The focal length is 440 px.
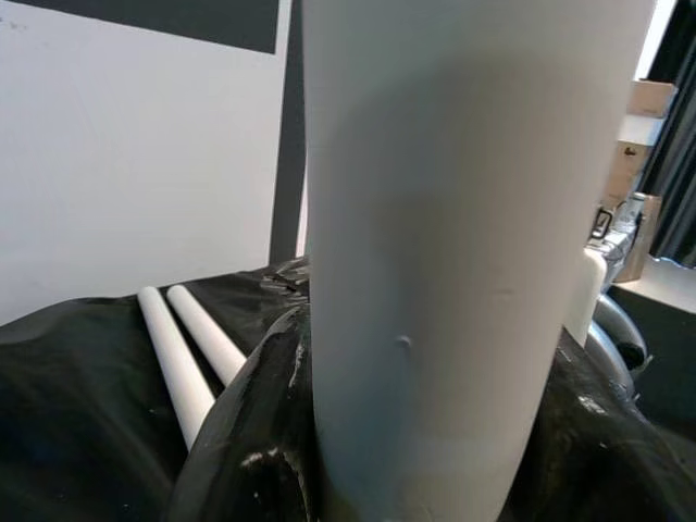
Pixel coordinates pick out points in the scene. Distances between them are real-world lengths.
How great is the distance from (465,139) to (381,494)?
47 millimetres

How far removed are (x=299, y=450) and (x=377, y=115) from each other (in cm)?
4.3

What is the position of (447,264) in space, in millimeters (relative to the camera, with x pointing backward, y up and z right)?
(-56, -1, 12)

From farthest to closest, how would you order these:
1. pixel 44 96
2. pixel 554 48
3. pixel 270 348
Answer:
pixel 44 96
pixel 270 348
pixel 554 48

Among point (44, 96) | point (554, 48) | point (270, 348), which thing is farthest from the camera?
point (44, 96)

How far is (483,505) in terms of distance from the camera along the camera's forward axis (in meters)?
0.06

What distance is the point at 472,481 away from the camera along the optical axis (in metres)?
0.06

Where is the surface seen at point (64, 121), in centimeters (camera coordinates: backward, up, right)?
(-47.7, 14.9, -31.5)

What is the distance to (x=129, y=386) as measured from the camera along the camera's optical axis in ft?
1.31

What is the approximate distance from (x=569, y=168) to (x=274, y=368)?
0.157 feet

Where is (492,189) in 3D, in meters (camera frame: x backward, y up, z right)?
(-0.053, 0.008, 0.016)

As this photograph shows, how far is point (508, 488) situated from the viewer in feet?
0.21

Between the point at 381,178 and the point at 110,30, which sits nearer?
the point at 381,178

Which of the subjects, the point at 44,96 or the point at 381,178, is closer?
the point at 381,178

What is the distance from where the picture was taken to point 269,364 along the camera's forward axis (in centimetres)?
6.6

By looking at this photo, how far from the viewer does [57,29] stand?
447 mm

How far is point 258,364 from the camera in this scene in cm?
6.7

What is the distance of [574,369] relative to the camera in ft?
0.21

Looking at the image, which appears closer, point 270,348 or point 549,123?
point 549,123

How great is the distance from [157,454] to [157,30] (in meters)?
0.47

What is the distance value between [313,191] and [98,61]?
544mm

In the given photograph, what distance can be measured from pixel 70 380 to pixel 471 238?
17.53 inches

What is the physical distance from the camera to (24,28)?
42.7cm
